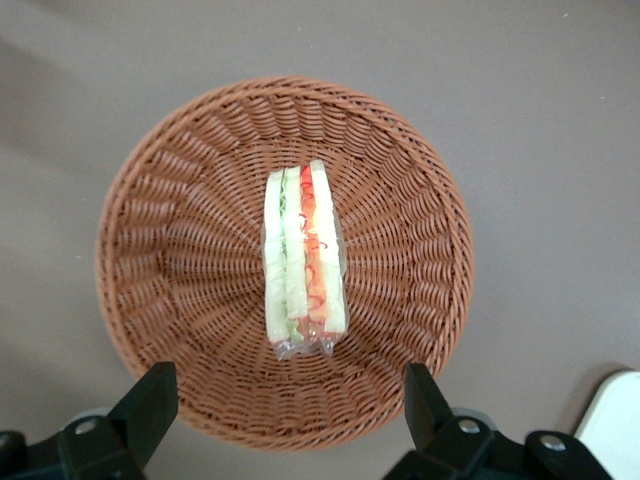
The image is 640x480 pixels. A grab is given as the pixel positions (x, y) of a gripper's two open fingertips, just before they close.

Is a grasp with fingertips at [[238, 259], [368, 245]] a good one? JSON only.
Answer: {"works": true}

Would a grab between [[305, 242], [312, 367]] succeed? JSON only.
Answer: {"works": false, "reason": "slips"}

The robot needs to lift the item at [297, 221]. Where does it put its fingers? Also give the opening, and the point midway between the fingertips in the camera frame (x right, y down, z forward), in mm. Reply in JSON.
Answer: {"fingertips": [[248, 257], [357, 242]], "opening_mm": 75, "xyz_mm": [-13, 3, 263]}

